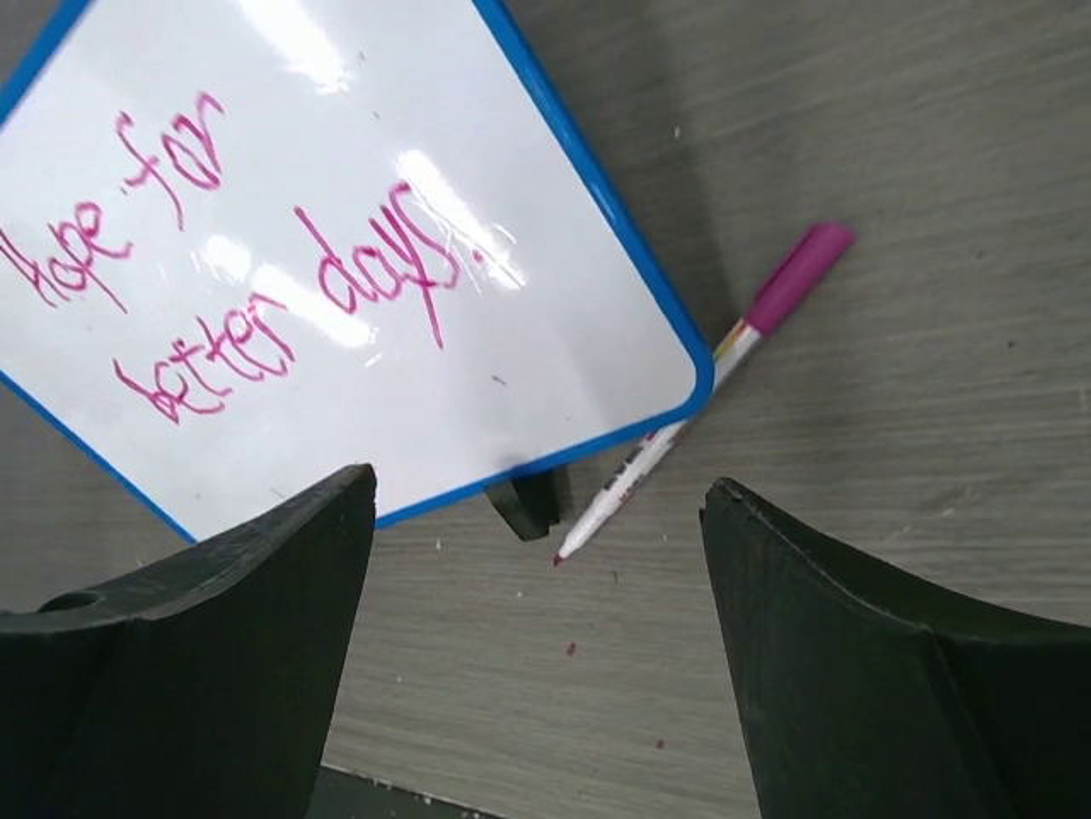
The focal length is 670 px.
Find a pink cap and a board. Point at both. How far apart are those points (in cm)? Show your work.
Pink cap: pixel (827, 239), depth ≈ 21.9 cm
Board: pixel (316, 238), depth ≈ 22.9 cm
Gap across the image ≈ 17.2 cm
Depth gap = 22.9 - 21.9 = 1.0 cm
Straight-line distance = √(gap across the image² + depth gap²) = √(17.2² + 1.0²) = 17.2 cm
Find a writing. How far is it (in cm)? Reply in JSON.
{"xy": [195, 379], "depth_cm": 27.6}
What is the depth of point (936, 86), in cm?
21.0
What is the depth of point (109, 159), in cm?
22.8
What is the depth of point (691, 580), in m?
0.259
